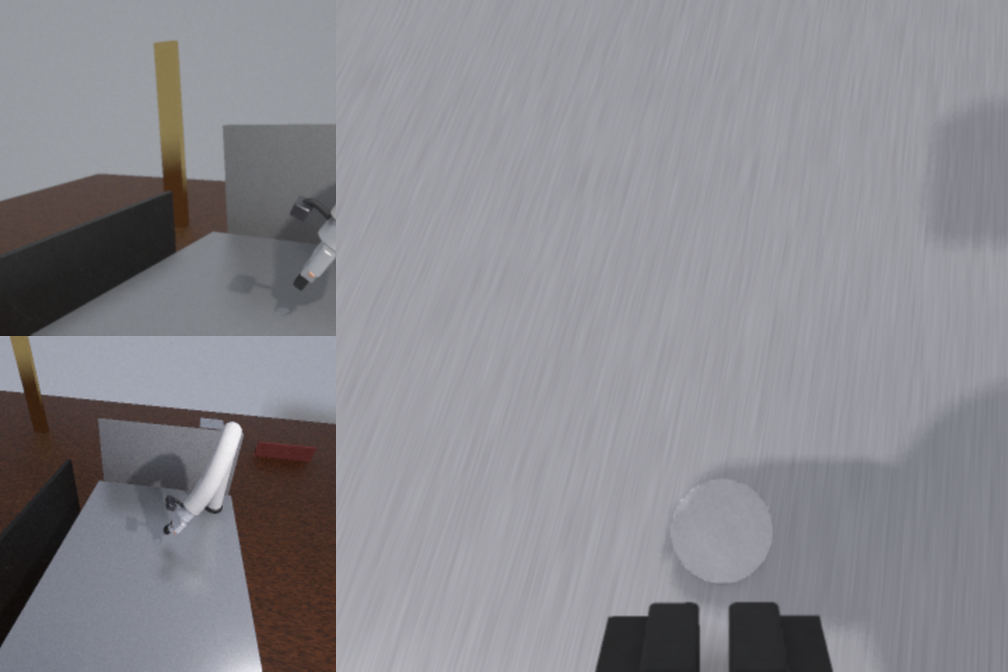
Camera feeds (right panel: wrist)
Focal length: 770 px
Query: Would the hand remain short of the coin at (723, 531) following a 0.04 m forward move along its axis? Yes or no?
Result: yes
